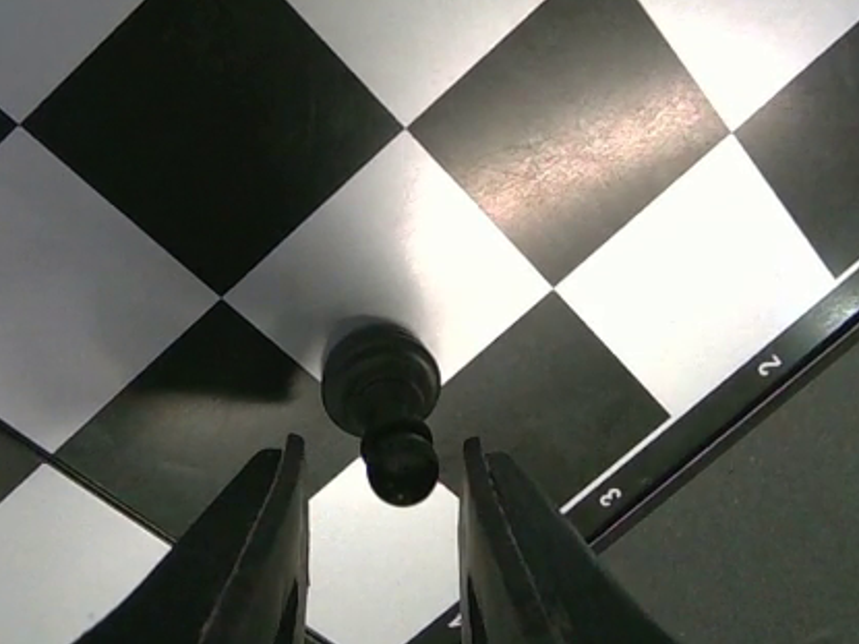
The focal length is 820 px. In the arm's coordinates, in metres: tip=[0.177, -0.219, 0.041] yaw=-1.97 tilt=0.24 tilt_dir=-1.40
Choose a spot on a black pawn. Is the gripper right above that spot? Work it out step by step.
Black pawn: at (381, 379)
Where the gripper would land: (386, 491)
Error right in the image ≈ 0.002 m
Error up in the image ≈ 0.008 m
Image right, in the arm's axes = (cos(yaw), sin(yaw)) = (cos(-1.97), sin(-1.97)) = (-0.389, -0.921)
Image up, in the arm's axes = (-sin(yaw), cos(yaw)) = (0.921, -0.389)
Move = error right × image right + error up × image up = 0.002 × (-0.389, -0.921) + 0.008 × (0.921, -0.389) = (0.007, -0.005) m
New position = tip + move = (0.177, -0.219) + (0.007, -0.005) = (0.184, -0.224) m
Distance to move = √(0.007² + (-0.005)²) = 0.009 m
Lined up (within 0.02 m)? 0.009 < 0.02, so yes
